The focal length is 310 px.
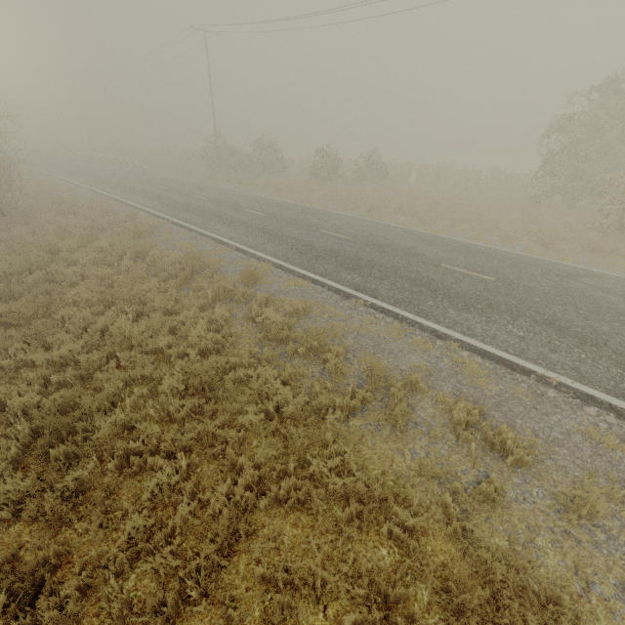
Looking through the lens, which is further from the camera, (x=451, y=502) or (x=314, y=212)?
(x=314, y=212)

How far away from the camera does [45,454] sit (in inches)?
203

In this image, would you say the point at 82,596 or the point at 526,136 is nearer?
the point at 82,596

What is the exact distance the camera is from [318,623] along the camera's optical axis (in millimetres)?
3484

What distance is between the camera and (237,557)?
4.02 m

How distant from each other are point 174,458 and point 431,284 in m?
8.19

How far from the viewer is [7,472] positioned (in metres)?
4.36

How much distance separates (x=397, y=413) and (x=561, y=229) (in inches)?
597

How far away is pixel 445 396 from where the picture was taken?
584 centimetres

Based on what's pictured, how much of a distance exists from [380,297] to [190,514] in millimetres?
6895

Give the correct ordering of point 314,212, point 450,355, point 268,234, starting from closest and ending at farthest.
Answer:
1. point 450,355
2. point 268,234
3. point 314,212

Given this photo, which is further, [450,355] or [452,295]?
[452,295]

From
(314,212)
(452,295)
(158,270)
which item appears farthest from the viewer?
(314,212)

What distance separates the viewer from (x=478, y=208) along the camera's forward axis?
18.6m

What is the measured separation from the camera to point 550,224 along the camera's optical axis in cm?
1491

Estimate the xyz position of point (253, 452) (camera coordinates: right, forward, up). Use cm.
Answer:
(-94, 500, -224)

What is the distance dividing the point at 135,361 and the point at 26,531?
348 cm

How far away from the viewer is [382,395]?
612 cm

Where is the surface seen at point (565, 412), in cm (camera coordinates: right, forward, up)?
(467, 576, -185)

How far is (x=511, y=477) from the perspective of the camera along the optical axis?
15.5ft

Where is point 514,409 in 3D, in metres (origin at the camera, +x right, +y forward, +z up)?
(3.76, 5.82, -1.81)

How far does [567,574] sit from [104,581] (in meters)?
5.57
